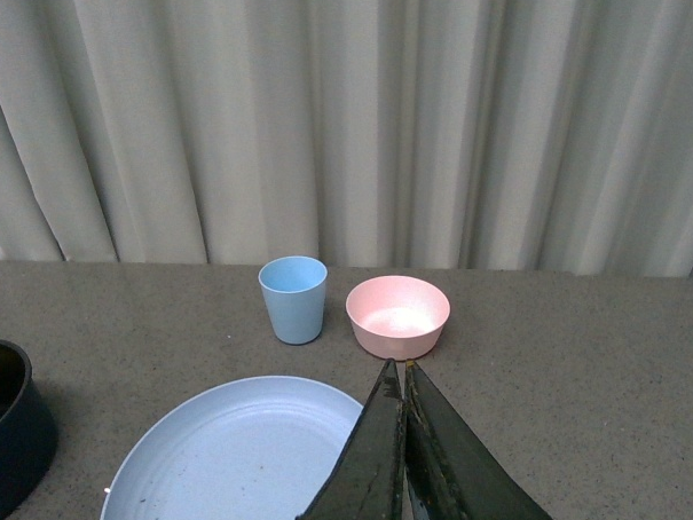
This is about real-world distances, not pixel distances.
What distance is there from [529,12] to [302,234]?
0.406m

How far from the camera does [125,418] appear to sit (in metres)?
0.445

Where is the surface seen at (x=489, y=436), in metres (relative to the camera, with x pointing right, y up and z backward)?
(0.133, -0.164, -0.417)

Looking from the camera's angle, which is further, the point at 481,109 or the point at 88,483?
the point at 481,109

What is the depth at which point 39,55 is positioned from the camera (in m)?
0.558

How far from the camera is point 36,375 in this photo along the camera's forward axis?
50.2cm

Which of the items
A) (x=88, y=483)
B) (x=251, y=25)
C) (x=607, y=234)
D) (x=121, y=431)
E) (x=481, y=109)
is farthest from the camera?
(x=607, y=234)

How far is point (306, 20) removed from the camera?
553 millimetres

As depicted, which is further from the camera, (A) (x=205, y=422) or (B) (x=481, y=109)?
(B) (x=481, y=109)

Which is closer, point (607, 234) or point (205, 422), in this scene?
point (205, 422)

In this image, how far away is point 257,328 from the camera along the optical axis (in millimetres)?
567

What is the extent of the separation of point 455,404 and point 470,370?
56 mm

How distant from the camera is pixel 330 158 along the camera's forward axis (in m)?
0.643

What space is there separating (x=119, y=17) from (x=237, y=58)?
137 millimetres

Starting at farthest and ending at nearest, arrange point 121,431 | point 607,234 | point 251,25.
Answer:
point 607,234
point 251,25
point 121,431

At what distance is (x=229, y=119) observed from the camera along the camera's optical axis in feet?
1.947

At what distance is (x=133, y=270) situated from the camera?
690 millimetres

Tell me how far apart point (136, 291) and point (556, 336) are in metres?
0.558

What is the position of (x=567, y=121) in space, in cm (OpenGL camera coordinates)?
(29.9, 18.7, -61.4)

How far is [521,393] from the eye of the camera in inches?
18.22

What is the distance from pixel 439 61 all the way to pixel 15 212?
0.641 meters

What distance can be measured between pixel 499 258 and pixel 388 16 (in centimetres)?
37.2

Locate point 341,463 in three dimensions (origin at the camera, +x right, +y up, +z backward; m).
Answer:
(-0.001, -0.031, -0.069)
